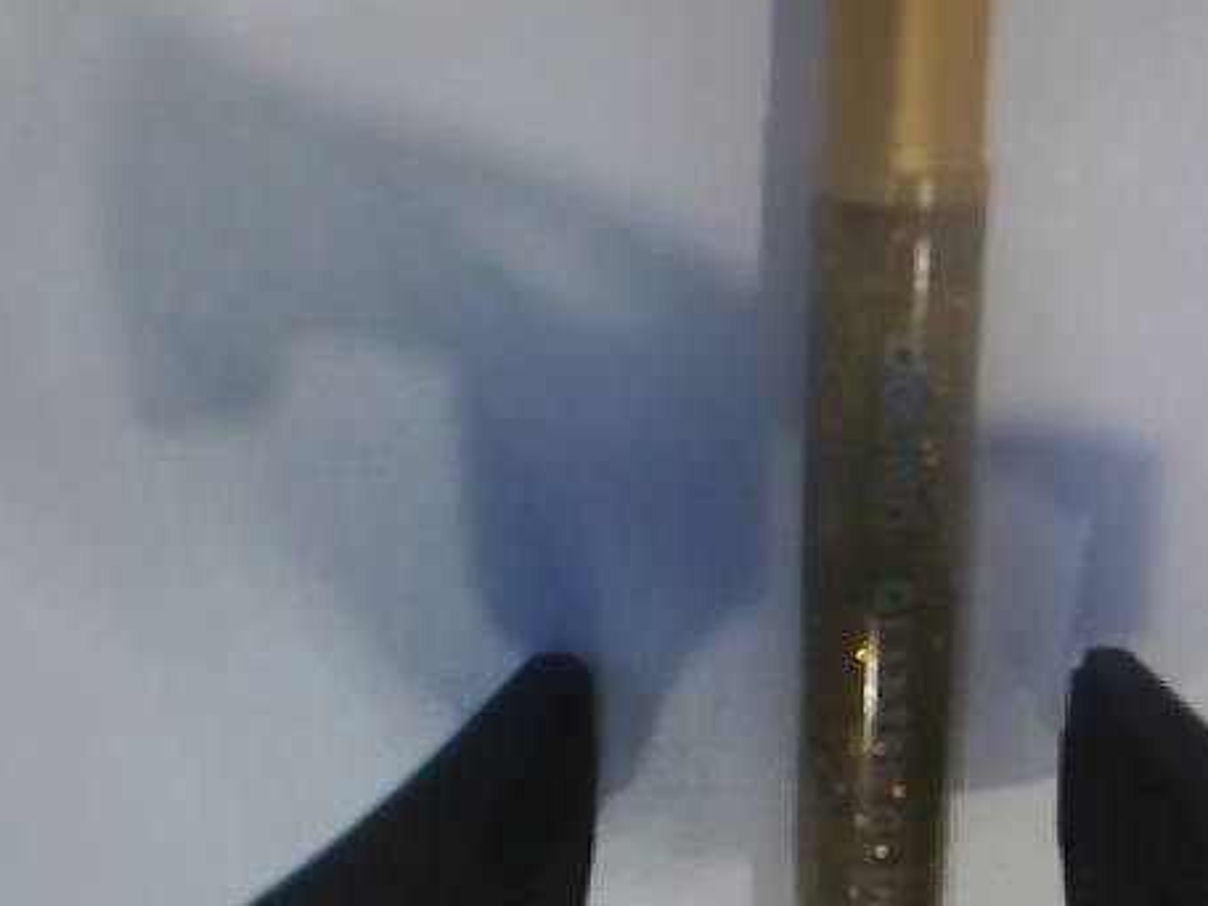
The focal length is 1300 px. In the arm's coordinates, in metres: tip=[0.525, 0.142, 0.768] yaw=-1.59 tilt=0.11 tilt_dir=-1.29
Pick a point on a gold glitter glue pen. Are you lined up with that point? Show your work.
Gold glitter glue pen: pixel (902, 181)
Going straight down, the gripper lands at: (823, 739)
Gap right in the image ≈ 0.004 m
Gap up in the image ≈ 0.053 m
Image right, in the arm's axes = (cos(yaw), sin(yaw)) = (cos(-1.59), sin(-1.59)) = (-0.019, -1.000)
Image up, in the arm's axes = (-sin(yaw), cos(yaw)) = (1.000, -0.019)
Move = gap right × image right + gap up × image up = 0.004 × (-0.019, -1.000) + 0.053 × (1.000, -0.019) = (0.053, -0.005) m
New position = tip + move = (0.525, 0.142) + (0.053, -0.005) = (0.578, 0.137) m
Distance to move = √(0.053² + (-0.005)²) = 0.053 m
Lined up (within 0.02 m)? 0.053 ≥ 0.02, so no
